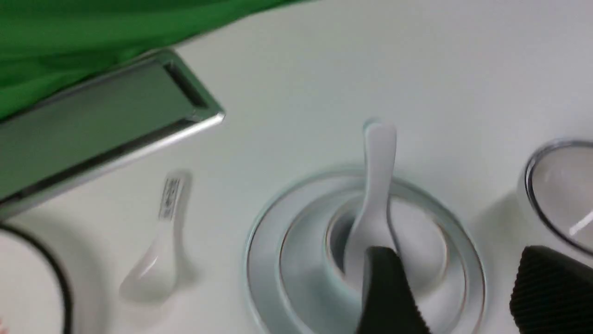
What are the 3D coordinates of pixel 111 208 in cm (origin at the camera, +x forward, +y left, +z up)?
(34.3, 15.2, -2.9)

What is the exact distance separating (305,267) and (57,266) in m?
0.176

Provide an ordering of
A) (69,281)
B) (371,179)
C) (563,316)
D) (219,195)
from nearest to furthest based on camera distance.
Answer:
(563,316) < (371,179) < (69,281) < (219,195)

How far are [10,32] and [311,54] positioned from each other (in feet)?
0.903

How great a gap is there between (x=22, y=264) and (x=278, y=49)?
1.014 feet

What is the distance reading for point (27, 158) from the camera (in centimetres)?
35.9

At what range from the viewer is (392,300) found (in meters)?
0.092

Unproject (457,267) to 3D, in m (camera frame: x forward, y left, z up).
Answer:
(0.321, -0.122, -0.073)

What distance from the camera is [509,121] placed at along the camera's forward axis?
16.67 inches

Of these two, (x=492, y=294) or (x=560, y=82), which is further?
(x=560, y=82)

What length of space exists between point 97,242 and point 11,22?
0.191 m

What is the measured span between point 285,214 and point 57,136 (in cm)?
21.6

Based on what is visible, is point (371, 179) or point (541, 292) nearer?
point (541, 292)

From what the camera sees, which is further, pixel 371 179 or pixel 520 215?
pixel 520 215

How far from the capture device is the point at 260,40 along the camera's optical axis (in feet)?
1.523

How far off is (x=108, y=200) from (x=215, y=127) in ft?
0.368

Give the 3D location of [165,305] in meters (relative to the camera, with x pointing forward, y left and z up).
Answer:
(0.307, 0.096, -0.097)

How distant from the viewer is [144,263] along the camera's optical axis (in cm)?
31.9

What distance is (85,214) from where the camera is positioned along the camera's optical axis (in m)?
0.339

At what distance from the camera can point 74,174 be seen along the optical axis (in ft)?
1.167

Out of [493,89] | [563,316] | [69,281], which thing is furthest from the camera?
[493,89]

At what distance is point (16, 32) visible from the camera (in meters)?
0.343

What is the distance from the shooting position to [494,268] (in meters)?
0.338
